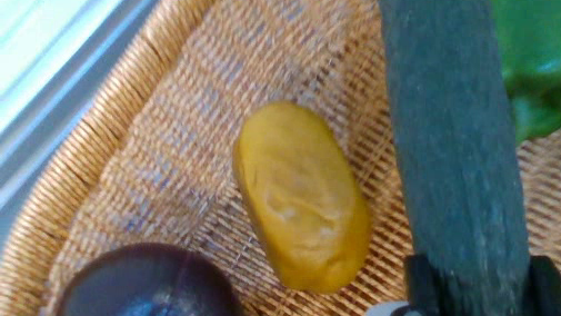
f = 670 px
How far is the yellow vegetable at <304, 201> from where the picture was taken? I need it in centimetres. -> Somewhere near 28.8 cm.
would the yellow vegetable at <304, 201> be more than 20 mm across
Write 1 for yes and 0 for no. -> 1
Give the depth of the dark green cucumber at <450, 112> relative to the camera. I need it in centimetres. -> Estimated at 17.4 cm.
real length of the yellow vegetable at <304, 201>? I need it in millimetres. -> It's about 88 mm long.
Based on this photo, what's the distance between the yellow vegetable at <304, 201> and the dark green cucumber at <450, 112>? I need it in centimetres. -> roughly 12.5 cm
